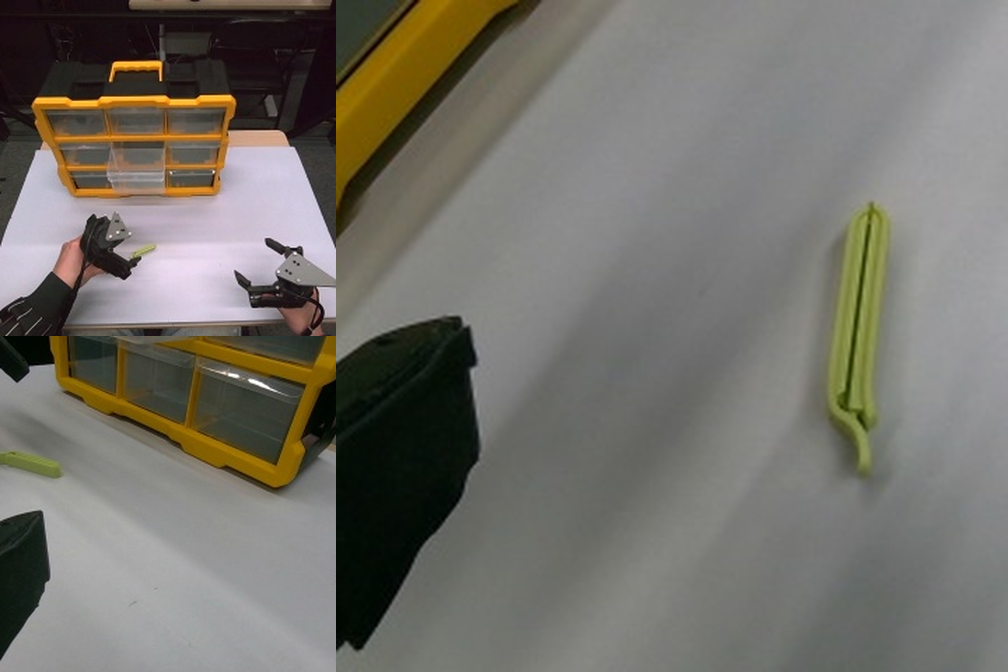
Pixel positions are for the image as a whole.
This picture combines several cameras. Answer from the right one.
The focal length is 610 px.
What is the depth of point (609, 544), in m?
0.149
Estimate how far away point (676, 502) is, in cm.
15.0
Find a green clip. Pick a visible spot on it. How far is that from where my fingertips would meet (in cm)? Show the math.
Where the fingertips would meet: at (780, 376), depth ≈ 11.4 cm
Green clip: at (861, 334), depth ≈ 14.6 cm
Forward = object depth − fingertip depth = 14.6 − 11.4 = 3.2 cm
Right of the fingertips ≈ 2.2 cm
Down from the fingertips ≈ -0.8 cm
Distance = √(forward² + right² + down²) = √(3.2² + 2.2² + (-0.8)²) = 4.0 cm
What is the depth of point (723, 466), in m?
0.151
